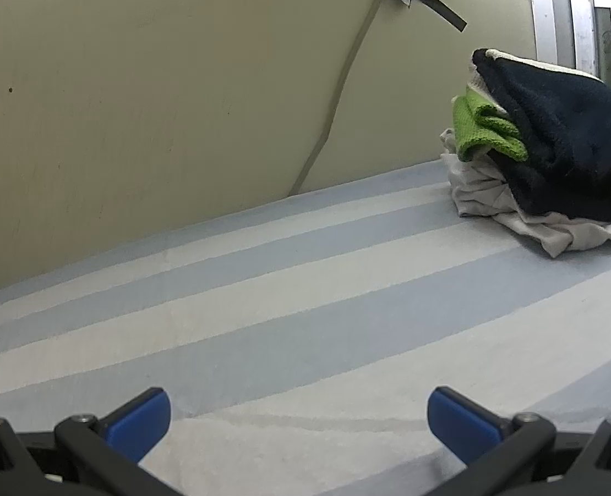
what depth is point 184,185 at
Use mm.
It's roughly 446 mm from the lens.

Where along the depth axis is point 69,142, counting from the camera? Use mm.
The camera is 385 mm from point 69,142.

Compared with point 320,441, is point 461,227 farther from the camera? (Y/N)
Y

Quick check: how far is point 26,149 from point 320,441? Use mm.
I get 421 mm.

